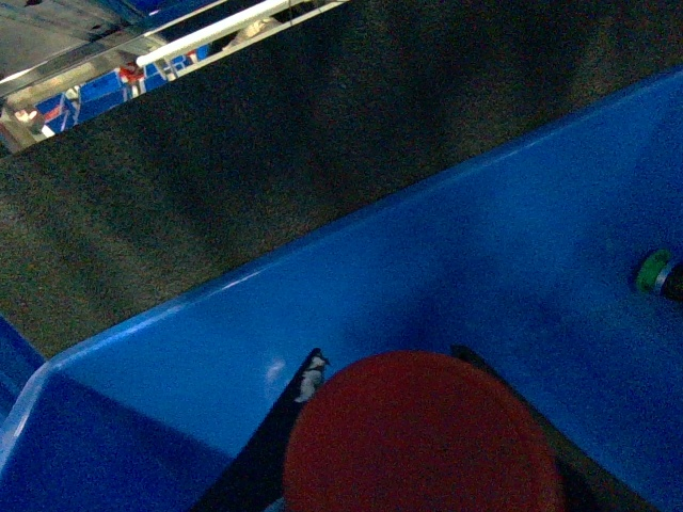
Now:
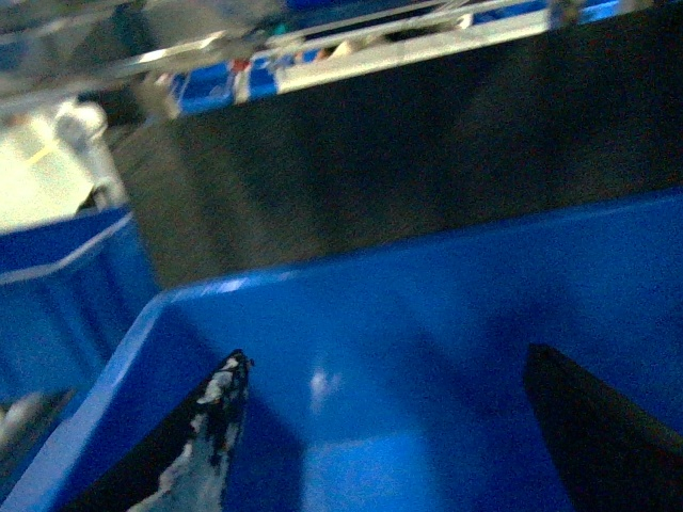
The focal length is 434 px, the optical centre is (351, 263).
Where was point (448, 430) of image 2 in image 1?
hidden
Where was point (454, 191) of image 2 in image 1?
[338, 173]
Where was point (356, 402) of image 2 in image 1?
hidden
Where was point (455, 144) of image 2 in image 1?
[325, 122]
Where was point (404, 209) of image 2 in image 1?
[291, 205]
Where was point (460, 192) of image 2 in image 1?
[345, 173]
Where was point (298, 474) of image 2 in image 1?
out of view
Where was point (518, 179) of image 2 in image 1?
[402, 145]
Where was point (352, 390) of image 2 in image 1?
hidden
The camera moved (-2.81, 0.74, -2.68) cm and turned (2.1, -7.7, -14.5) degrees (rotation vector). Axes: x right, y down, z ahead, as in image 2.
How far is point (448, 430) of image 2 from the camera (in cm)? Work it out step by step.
In image 1: hidden, so can't triangulate
Estimated depth ≈ 34.2 cm
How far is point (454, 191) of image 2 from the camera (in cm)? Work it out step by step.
In image 1: (338, 173)
Lens distortion: small
Without the rotation = (338, 173) rotated by (-2.1, 7.7, 14.5) degrees = (417, 196)
Parallax in x = 417 - 454 = -37 px
Pixels from centre = 417 - 351 = 66 px
Depth = (focal length * move right - pixels from centre * move ahead) / parallax = (434 * (-2.81) - 66 * (-2.68)) / (-37) = (-1219.54 - (-176.88)) / (-37) = -1042.66 / (-37) = 28.2 cm
